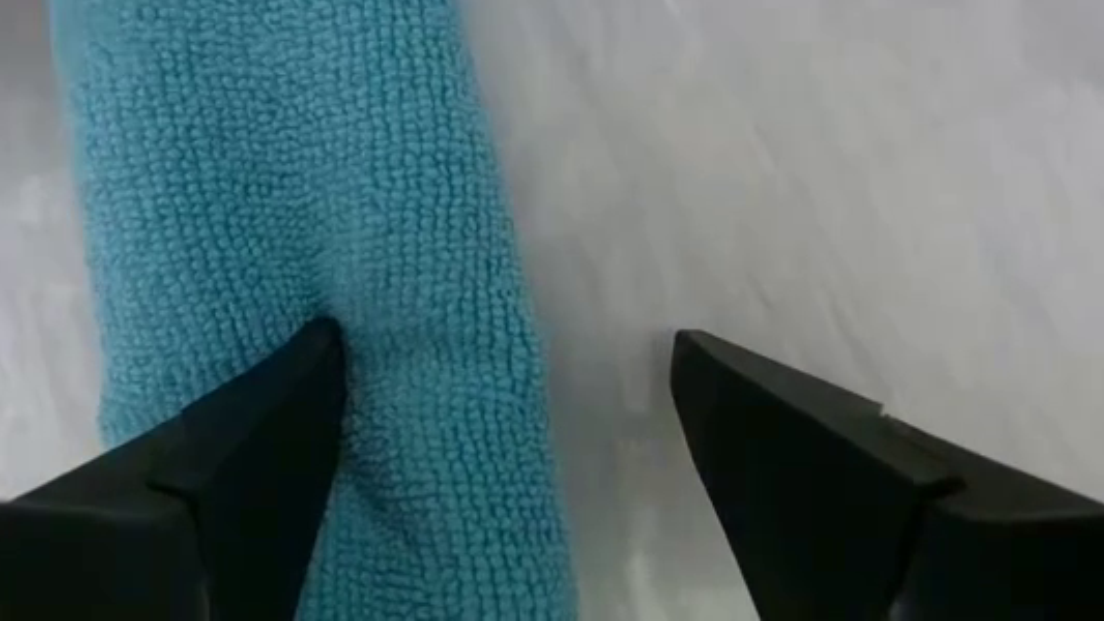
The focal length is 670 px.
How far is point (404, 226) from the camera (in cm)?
10.9
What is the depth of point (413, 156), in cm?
11.0
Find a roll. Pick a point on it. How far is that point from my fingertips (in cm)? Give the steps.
Where the fingertips would meet: pixel (515, 371), depth ≈ 11.0 cm
Roll: pixel (282, 145), depth ≈ 11.3 cm
Forward = object depth - fingertip depth = 11.3 - 11.0 = 0.3 cm
Right of the fingertips ≈ -3.9 cm
Down from the fingertips ≈ -3.7 cm
Distance = √(forward² + right² + down²) = √(0.3² + (-3.9)² + (-3.7)²) = 5.4 cm
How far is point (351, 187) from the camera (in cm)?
11.1
